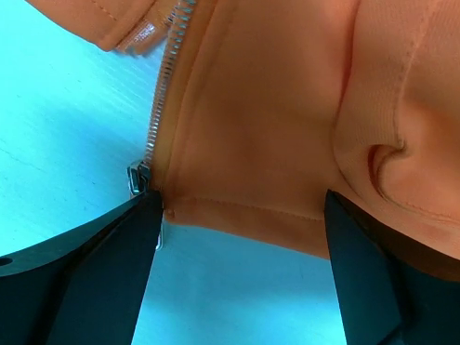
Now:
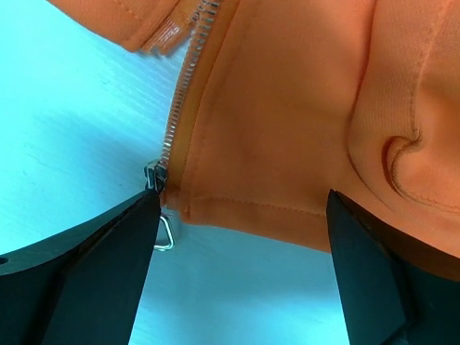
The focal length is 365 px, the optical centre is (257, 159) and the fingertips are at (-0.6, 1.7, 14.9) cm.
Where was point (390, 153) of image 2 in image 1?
[376, 159]
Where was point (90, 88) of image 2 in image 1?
[65, 86]
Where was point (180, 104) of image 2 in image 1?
[162, 104]
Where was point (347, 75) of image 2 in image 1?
[330, 82]
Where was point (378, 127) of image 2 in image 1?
[363, 136]
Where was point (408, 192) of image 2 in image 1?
[393, 198]
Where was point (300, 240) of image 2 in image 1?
[288, 243]
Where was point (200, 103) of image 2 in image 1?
[181, 104]
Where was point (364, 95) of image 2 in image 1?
[348, 104]
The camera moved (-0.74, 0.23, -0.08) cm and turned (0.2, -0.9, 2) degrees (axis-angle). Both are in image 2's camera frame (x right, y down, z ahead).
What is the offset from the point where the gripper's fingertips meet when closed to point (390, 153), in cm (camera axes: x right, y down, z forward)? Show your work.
Match in image 1: (376, 159)
Lens distortion: small
Without the rotation = (376, 159) rotated by (-0.2, 0.9, -2) degrees = (382, 156)
Shift in x = 382 − 390 = -8 px, too small to triangulate
Depth by eye ≈ 13.3 cm
Right of the camera = (x − centre x) × depth / focal length = (390 − 257) × 13.3 / 365 = 4.8 cm
Down from the camera = (y − centre y) × depth / focal length = (153 − 159) × 13.3 / 365 = -0.2 cm
Offset = (right, down, depth) − fingertips = (4.8, -0.2, 13.3) − (-0.6, 1.7, 14.9) = (5.4, -1.9, -1.6) cm
Is that point where the fingertips would close? no
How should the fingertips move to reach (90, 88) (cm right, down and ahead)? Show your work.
Match in image 1: (65, 86)
Lens distortion: small
Without the rotation = (65, 86) rotated by (-0.2, 0.9, -2) degrees = (70, 94)
Shift in x = 70 − 90 = -20 px
Pixels from centre = 70 − 257 = -187 px
Depth = (focal length × move right − pixels from centre × move ahead) / shift = (365 × (-0.74) − (-187) × (-0.08)) / (-20) = (-270.1 − 14.96) / (-20) = -285.06 / (-20) = 14.3 cm
Right of the camera = (x − centre x) × depth / focal length = (90 − 257) × 14.3 / 365 = -6.5 cm
Down from the camera = (y − centre y) × depth / focal length = (88 − 159) × 14.3 / 365 = -2.8 cm
Offset = (right, down, depth) − fingertips = (-6.5, -2.8, 14.3) − (-0.6, 1.7, 14.9) = (-5.9, -4.5, -0.6) cm
Is that point where the fingertips would close? no
